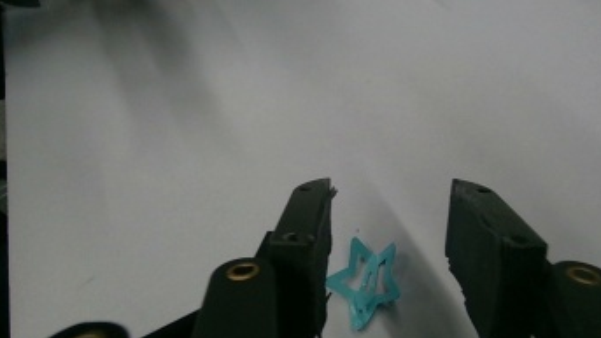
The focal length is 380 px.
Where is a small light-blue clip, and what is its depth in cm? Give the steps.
Position in the image: (363, 300)
Edge pixels: (342, 296), (395, 251)
Size in pixels = √((395 - 342)² + (296 - 251)²) = 70 px
True size ≈ 2.4 cm
Depth = focal length · true size / size in pixels = 380 · 2.4 / 70 = 13.0 cm
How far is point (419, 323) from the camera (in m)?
0.120
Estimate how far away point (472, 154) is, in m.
0.147
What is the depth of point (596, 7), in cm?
17.5
